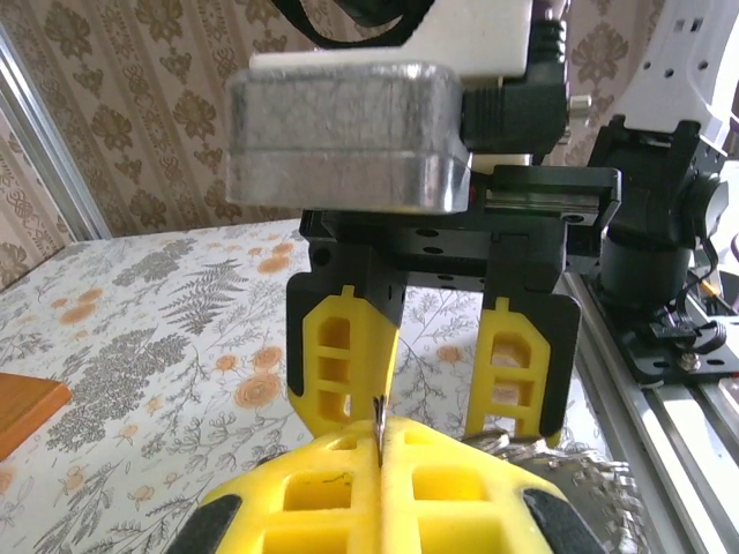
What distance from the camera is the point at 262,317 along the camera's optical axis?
466mm

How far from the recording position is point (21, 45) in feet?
2.088

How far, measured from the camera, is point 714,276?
40.0cm

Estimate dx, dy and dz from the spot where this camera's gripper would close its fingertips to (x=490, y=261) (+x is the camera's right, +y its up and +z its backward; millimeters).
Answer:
(31, 39, -31)

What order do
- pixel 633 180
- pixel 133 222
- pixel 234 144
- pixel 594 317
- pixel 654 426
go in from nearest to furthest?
1. pixel 234 144
2. pixel 654 426
3. pixel 633 180
4. pixel 594 317
5. pixel 133 222

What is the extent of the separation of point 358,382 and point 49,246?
2.554 feet

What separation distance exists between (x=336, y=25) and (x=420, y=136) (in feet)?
1.917

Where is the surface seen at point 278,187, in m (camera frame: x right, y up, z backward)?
(-0.016, 0.015, -0.077)

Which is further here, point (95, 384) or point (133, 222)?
point (133, 222)

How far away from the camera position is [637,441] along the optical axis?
0.286 meters

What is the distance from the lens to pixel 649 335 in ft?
1.131

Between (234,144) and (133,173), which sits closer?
(234,144)

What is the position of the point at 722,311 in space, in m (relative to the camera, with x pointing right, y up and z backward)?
(0.293, -0.028, -0.374)

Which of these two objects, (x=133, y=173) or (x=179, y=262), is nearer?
(x=179, y=262)

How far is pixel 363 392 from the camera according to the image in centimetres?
13.9

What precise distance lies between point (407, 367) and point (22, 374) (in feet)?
1.273

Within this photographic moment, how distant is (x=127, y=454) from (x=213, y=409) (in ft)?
0.222

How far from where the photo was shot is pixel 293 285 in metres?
0.141

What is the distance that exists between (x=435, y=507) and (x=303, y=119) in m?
0.062

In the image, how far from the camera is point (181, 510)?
29.1 centimetres

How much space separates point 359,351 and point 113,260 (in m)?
0.640

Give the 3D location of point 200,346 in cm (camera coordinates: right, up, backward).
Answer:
(-17.0, -6.8, -43.9)

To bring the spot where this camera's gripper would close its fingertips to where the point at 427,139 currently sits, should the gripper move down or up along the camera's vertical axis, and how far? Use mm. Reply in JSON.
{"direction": "up", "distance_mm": 55}

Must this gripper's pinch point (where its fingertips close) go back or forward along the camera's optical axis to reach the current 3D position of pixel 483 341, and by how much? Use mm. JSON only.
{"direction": "forward", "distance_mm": 30}

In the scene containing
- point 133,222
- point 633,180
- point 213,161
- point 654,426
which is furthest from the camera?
point 133,222

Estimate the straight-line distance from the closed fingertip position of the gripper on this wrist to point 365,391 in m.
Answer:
0.045

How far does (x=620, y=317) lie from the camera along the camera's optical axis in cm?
36.6
